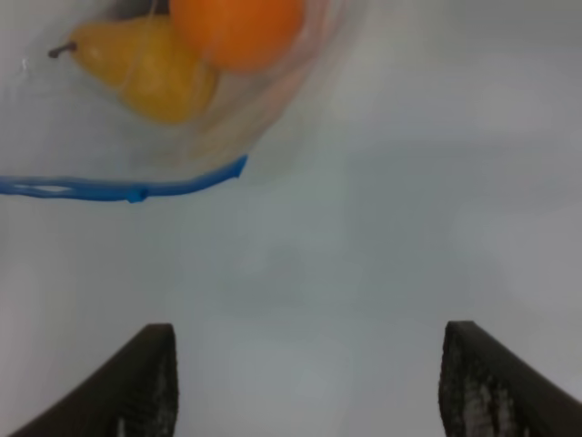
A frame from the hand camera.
Prompt: Measure the straight-line distance from the point at (356, 300) to the point at (518, 165). Give it in centimeters.
Response: I get 9 centimeters.

Prompt: Between the point at (356, 300) and the point at (574, 157), which is nearer the lens?
Response: The point at (574, 157) is in front.

Prompt: How far does the camera sit from the point at (417, 216), in centimeters?
Response: The point at (417, 216) sits about 23 centimeters away.

Prompt: What's the depth of the point at (576, 226) in this frame, in centimeters?
Response: The point at (576, 226) sits about 20 centimeters away.

